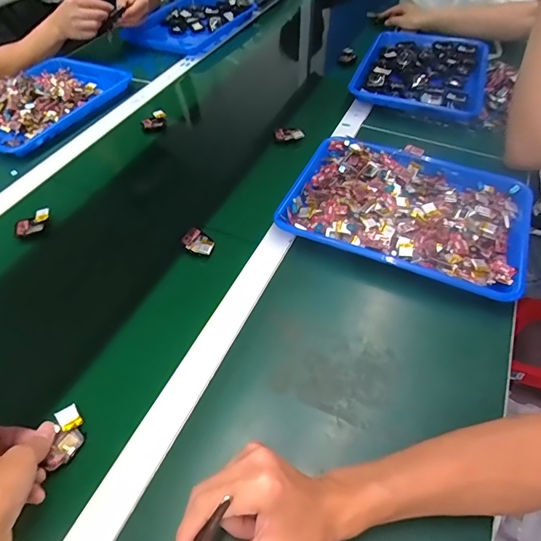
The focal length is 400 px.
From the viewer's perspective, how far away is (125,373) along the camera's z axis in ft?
1.986

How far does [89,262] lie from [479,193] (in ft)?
1.938

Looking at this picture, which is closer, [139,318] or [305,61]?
[139,318]

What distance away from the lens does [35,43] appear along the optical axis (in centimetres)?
92.1

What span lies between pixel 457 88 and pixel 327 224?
0.491 metres

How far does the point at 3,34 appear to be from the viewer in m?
0.923

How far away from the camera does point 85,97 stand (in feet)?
2.741

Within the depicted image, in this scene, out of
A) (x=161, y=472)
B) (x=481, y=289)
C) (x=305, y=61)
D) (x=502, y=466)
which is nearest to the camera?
(x=502, y=466)

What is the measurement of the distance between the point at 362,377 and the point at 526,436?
0.514ft

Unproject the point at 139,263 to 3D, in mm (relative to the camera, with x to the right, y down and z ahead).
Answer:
(-191, -10, 588)

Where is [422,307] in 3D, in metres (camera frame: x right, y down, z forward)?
(0.195, 0.048, 0.518)

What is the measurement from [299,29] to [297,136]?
1020 mm

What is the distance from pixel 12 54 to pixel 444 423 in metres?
1.137

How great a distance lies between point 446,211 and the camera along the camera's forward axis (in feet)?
1.929

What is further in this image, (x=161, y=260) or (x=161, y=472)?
(x=161, y=260)

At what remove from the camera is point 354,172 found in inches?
25.31

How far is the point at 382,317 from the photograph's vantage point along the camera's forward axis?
0.508 meters

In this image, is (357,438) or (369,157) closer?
(357,438)

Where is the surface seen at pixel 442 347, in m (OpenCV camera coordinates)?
(0.201, 0.090, 0.472)

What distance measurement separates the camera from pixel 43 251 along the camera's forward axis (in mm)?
593

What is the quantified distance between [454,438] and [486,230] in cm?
31.4

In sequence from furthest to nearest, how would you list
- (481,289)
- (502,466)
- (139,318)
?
(139,318) > (481,289) > (502,466)

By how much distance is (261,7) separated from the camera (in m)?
1.111
